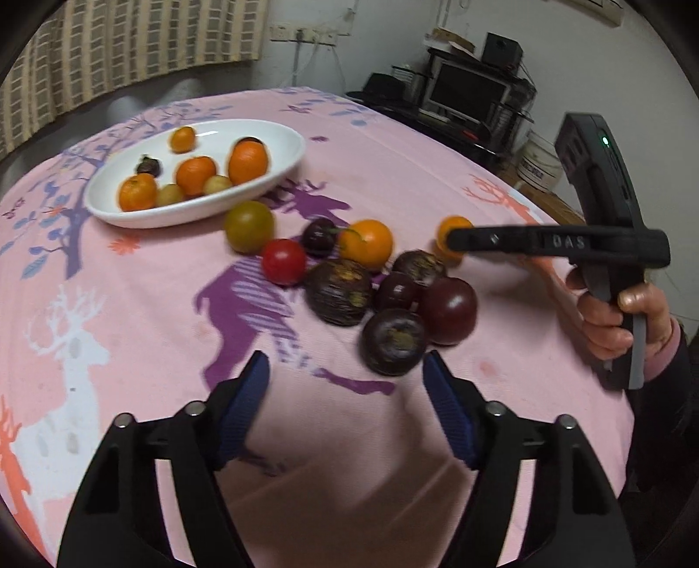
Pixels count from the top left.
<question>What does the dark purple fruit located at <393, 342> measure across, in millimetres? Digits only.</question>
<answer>37</answer>
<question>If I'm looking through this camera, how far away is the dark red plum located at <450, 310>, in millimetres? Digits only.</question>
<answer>145</answer>
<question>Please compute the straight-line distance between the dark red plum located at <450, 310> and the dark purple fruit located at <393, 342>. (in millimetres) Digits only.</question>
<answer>39</answer>
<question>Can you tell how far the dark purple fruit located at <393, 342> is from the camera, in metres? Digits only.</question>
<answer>0.14</answer>
